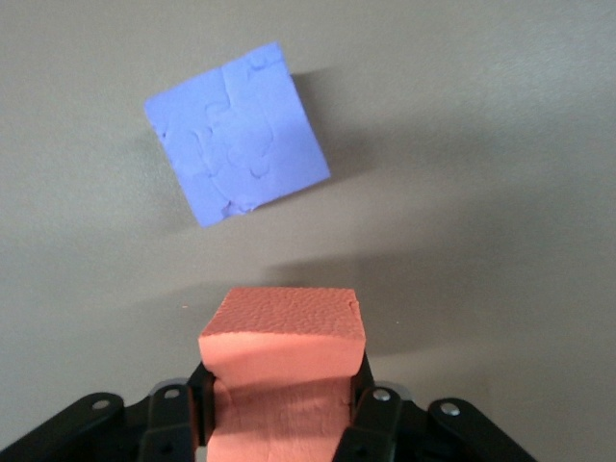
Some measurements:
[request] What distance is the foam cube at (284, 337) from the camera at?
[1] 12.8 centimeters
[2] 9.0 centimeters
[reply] 1
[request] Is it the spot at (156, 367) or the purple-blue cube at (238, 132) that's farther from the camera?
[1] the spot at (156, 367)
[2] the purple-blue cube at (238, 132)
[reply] 1
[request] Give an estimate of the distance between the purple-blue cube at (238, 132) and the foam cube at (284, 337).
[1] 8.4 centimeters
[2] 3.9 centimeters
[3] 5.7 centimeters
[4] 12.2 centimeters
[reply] 1
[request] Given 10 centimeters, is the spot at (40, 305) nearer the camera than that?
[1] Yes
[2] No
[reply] 2
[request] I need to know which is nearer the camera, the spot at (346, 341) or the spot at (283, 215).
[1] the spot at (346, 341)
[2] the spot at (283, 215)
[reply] 1
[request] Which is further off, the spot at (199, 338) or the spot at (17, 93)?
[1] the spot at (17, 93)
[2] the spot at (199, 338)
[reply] 1
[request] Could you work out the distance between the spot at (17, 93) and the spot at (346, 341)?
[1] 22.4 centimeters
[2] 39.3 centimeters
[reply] 1
